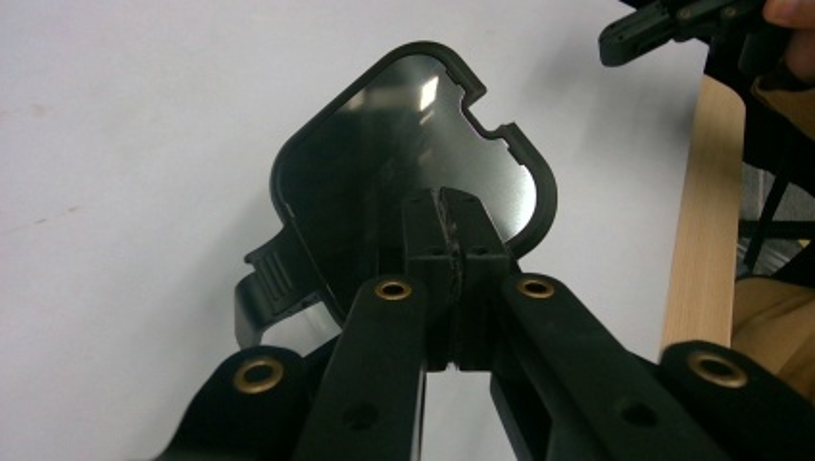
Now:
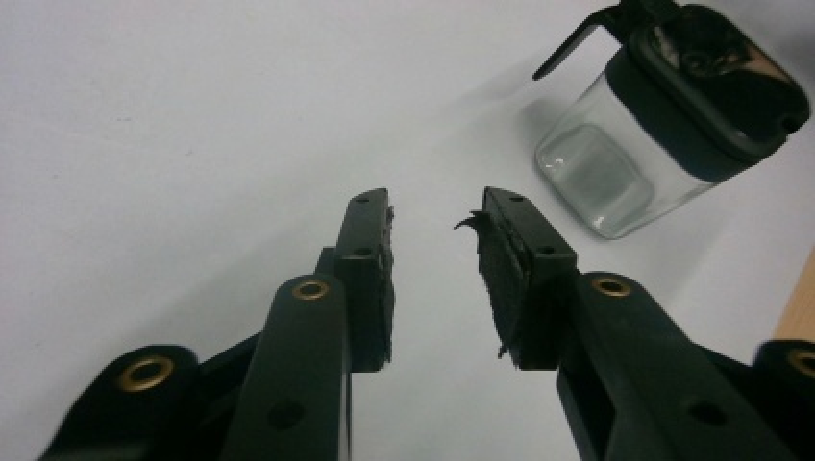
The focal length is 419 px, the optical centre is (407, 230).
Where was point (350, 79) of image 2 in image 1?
[36, 376]
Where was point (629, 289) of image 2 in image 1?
on the gripper
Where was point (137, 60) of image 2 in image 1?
out of view
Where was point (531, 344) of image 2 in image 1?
on the gripper
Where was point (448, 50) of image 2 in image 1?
[184, 254]
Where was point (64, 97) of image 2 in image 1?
out of view
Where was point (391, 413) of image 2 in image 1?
out of view
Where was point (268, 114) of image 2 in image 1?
out of view
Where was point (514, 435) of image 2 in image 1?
out of view
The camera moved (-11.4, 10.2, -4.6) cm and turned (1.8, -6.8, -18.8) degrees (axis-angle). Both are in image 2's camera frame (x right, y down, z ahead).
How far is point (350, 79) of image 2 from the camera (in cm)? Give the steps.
In image 1: (36, 376)
Lens distortion: small
Corrected for the turn = (36, 376) rotated by (-1.8, 6.8, 18.8) degrees = (88, 267)
Disparity in x = 88 - 350 = -262 px
Pixels from centre = 88 - 407 = -319 px
Depth = (focal length × move right - pixels from centre × move ahead) / disparity = (419 × (-11.4) - (-319) × (-4.6)) / (-262) = (-4776.6 - 1467.4) / (-262) = -6244 / (-262) = 23.8 cm
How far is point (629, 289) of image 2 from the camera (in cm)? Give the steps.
In image 1: it moves with the camera, so can't triangulate
Depth by eye ≈ 7.4 cm
